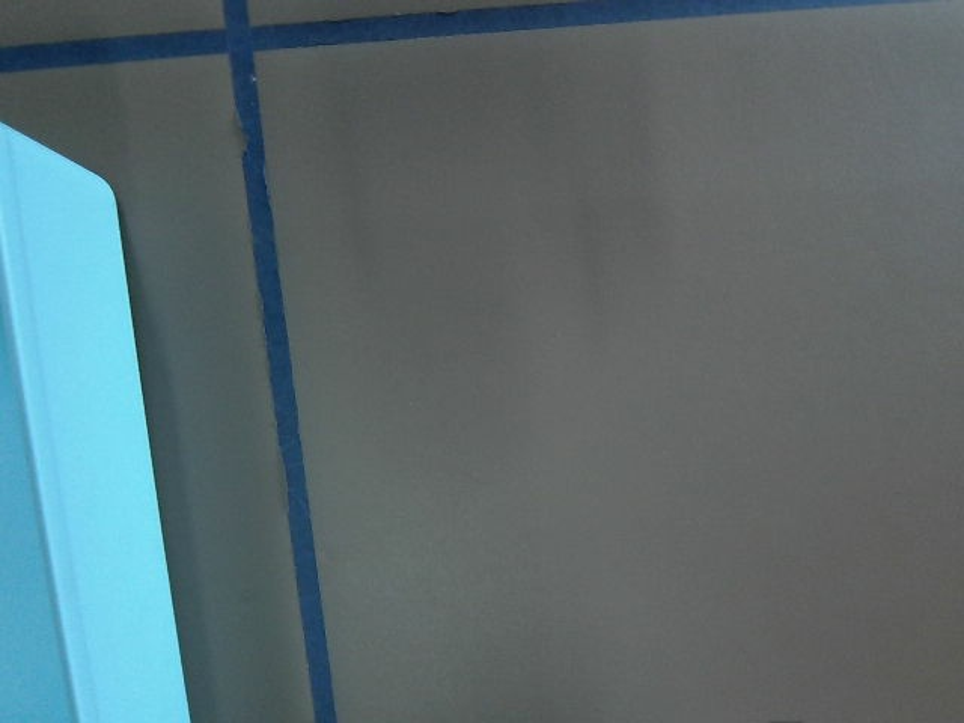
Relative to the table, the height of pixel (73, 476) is 8.7 centimeters.
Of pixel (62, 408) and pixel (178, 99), pixel (178, 99) is lower.
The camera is 31.5 centimeters above the table.
